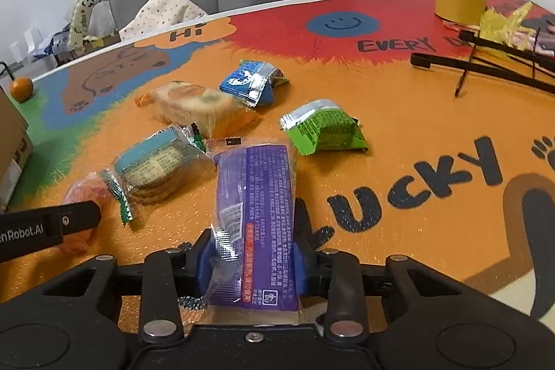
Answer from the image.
In the real scene, the purple snack pack at pixel (253, 221) and the green snack at pixel (317, 127) are separated by 0.08 m, point to point.
In reality, the purple snack pack at pixel (253, 221) is 0.03 m wide.
Edge to edge, the green snack at pixel (317, 127) spans 0.03 m.
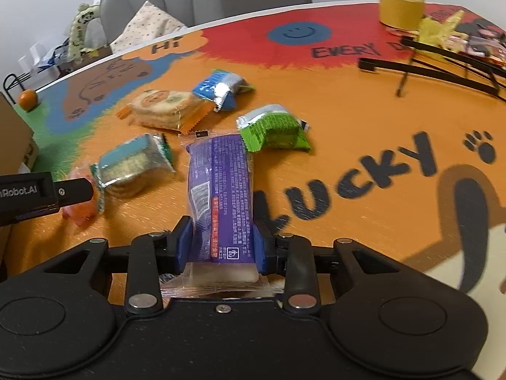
In the real scene, the purple snack pack at pixel (220, 186) and the small orange at pixel (28, 98) are separated by 0.46 m, point to point.
